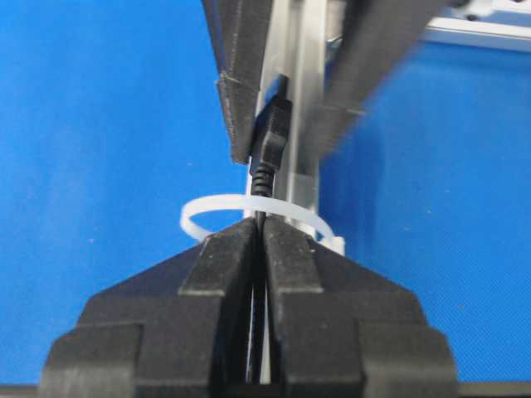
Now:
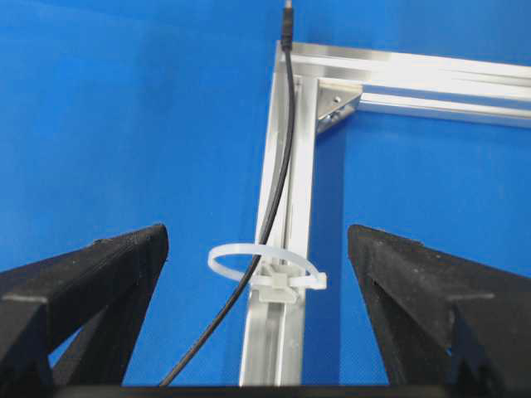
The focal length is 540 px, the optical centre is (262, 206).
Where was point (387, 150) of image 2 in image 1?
[413, 87]
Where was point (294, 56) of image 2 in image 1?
out of view
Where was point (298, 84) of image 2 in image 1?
out of view
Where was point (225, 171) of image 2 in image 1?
[208, 114]
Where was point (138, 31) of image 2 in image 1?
out of view
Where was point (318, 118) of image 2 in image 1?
[326, 42]
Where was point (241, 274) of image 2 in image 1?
hidden
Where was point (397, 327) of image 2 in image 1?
on the gripper
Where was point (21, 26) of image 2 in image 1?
out of view
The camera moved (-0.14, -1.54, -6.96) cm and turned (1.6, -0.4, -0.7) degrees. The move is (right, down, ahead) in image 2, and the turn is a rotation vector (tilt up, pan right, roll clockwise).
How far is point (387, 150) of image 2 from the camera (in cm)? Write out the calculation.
In image 1: (413, 87)
Lens distortion: small
Without the rotation = (413, 87) rotated by (-1.6, 0.4, 0.7) degrees = (418, 104)
Shift in y = 104 - 150 = -46 px
Pixels from centre = 104 - 206 = -102 px
Depth = (focal length * move down - pixels from centre * move ahead) / shift = (540 * (-1.54) - (-102) * (-6.96)) / (-46) = (-831.6 - 709.92) / (-46) = -1541.52 / (-46) = 33.5 cm
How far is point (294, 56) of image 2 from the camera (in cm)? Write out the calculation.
In image 1: out of view, so can't triangulate
Depth by eye ~ 32.8 cm
